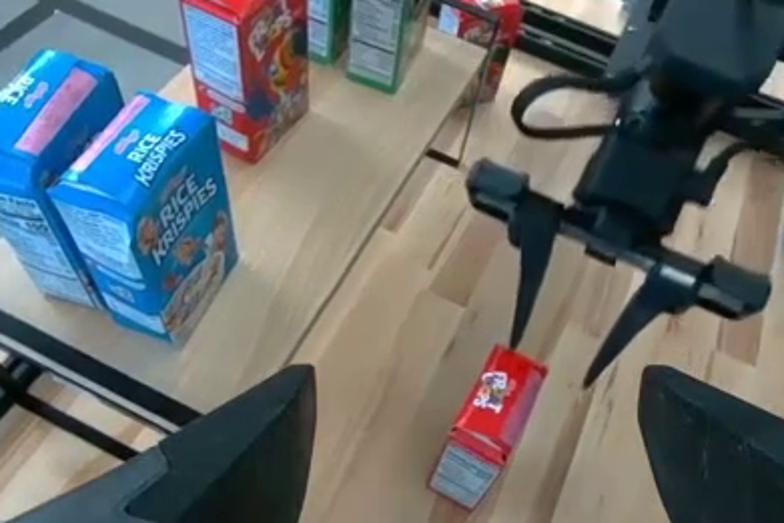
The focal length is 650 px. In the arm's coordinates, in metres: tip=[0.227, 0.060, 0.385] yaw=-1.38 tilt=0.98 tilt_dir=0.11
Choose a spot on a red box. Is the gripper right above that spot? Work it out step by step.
Red box: at (247, 1)
Going straight down, the gripper lands: below the picture
Gap right in the picture ~ -0.100 m
Gap up in the picture ~ 0.294 m
Picture right, in the arm's axes = (cos(yaw), sin(yaw)) = (cos(-1.38), sin(-1.38)) = (0.190, -0.982)
Picture up, in the arm's axes = (-sin(yaw), cos(yaw)) = (0.982, 0.190)
Move = gap right * picture right + gap up * picture up = -0.100 * (0.190, -0.982) + 0.294 * (0.982, 0.190) = (0.270, 0.154) m
Goal = tip + move = (0.227, 0.060) + (0.270, 0.154) = (0.497, 0.214) m
Distance to move = sqrt(0.270**2 + 0.154**2) = 0.311 m
Lined up (within 0.02 m)? 0.311 >= 0.02, so no
